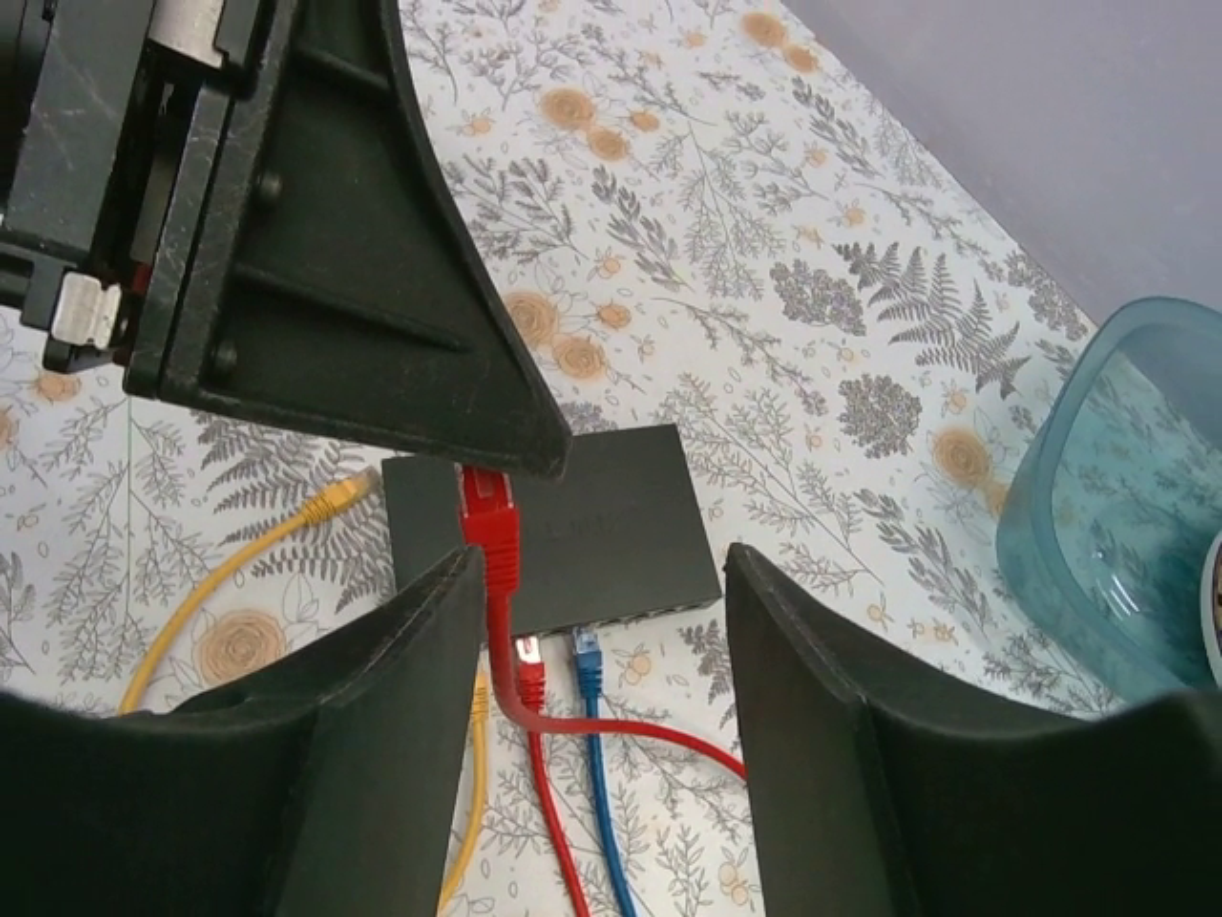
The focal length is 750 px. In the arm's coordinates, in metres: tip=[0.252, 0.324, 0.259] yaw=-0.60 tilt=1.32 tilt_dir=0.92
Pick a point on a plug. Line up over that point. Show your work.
Plug: pixel (489, 518)
Spot straight below the gripper: (518, 718)
Gap right in the image ≈ -0.023 m
Gap up in the image ≈ 0.016 m
Image right, in the arm's axes = (cos(yaw), sin(yaw)) = (cos(-0.60), sin(-0.60)) = (0.825, -0.565)
Image up, in the arm's axes = (-sin(yaw), cos(yaw)) = (0.565, 0.825)
Move = gap right × image right + gap up × image up = -0.023 × (0.825, -0.565) + 0.016 × (0.565, 0.825) = (-0.010, 0.026) m
Target = tip + move = (0.252, 0.324) + (-0.010, 0.026) = (0.242, 0.350) m
Distance to move = √((-0.010)² + 0.026²) = 0.028 m
Lined up before moving (within 0.02 m)? 0.028 ≥ 0.02, so no
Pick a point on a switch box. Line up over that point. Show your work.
Switch box: pixel (596, 501)
Spot straight below the gripper: (518, 718)
Gap right in the image ≈ 0.032 m
Gap up in the image ≈ 0.106 m
Image right, in the arm's axes = (cos(yaw), sin(yaw)) = (cos(-0.60), sin(-0.60)) = (0.825, -0.565)
Image up, in the arm's axes = (-sin(yaw), cos(yaw)) = (0.565, 0.825)
Move = gap right × image right + gap up × image up = 0.032 × (0.825, -0.565) + 0.106 × (0.565, 0.825) = (0.086, 0.069) m
Target = tip + move = (0.252, 0.324) + (0.086, 0.069) = (0.338, 0.393) m
Distance to move = √(0.086² + 0.069²) = 0.110 m
Lined up before moving (within 0.02 m)? 0.110 ≥ 0.02, so no
